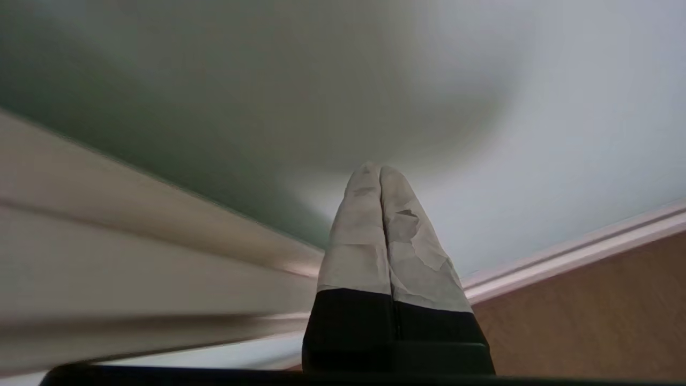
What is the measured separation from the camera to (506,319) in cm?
82.2

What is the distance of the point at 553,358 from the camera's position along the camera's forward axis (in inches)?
30.57

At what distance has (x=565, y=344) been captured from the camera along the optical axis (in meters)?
0.780

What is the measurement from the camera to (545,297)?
2.701 ft

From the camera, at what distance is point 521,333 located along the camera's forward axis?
0.807 metres

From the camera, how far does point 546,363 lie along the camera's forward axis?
0.776 m
